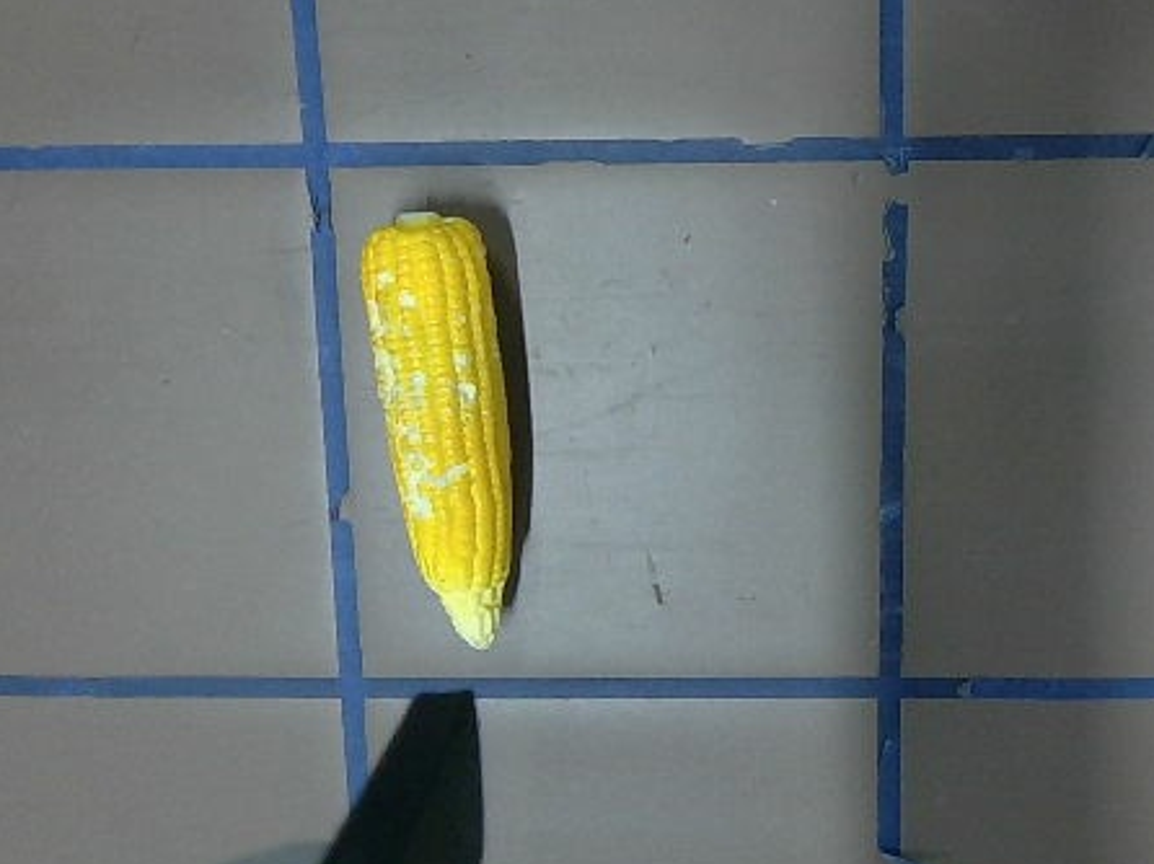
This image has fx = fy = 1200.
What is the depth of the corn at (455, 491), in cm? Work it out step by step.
Real size ~ 18.4 cm
Edge pixels: (416, 212), (478, 648)
Apparent size = sqrt((478 - 416)**2 + (648 - 212)**2) = 440 px
Distance = focal length * real size / apparent size = 1200 * 18.4 / 440 = 50.2 cm
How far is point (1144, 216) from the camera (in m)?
0.493
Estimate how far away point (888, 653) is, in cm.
52.9
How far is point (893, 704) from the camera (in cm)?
53.3
